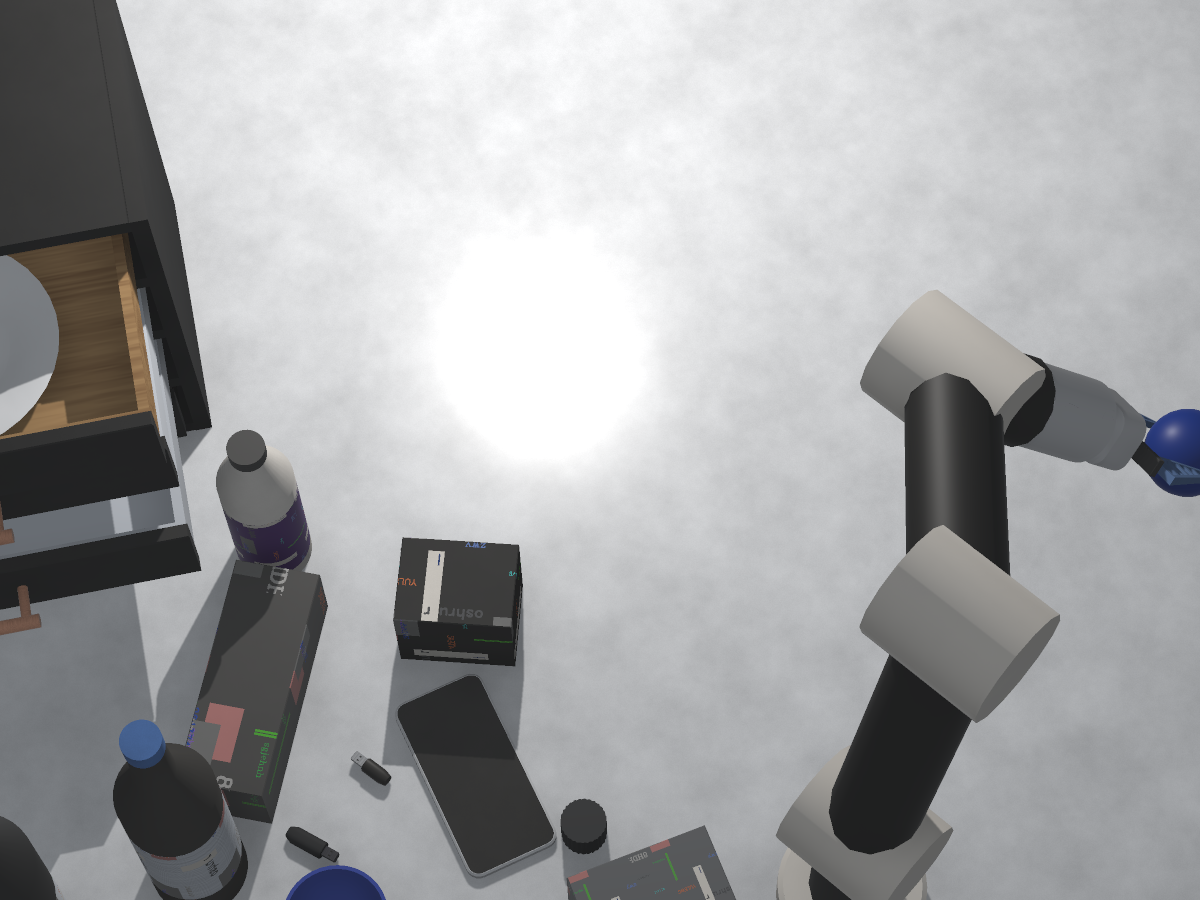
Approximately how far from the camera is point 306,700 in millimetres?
2347

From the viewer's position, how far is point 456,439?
244.4cm

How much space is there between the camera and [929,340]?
78.74 inches

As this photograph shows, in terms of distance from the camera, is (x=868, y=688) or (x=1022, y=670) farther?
(x=868, y=688)

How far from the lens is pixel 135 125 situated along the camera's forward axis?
220.1cm

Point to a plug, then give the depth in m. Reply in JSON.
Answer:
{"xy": [371, 768], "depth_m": 2.308}

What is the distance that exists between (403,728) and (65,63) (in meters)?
0.59

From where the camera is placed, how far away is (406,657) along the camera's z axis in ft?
7.73

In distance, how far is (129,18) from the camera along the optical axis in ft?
8.62

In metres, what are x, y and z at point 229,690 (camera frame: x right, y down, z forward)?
(-0.291, 0.189, 2.279)

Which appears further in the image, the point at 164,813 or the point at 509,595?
the point at 509,595

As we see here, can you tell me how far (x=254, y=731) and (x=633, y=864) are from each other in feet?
1.03

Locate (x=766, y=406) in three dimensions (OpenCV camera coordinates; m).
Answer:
(0.141, -0.037, 2.454)

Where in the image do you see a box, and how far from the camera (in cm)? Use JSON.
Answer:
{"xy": [458, 601], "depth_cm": 228.9}

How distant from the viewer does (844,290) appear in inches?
98.41

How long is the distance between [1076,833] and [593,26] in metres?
0.85

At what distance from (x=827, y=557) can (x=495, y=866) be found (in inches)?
14.87

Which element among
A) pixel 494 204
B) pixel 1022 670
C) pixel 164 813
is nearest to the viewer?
pixel 1022 670

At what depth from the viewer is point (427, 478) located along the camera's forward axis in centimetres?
242.9
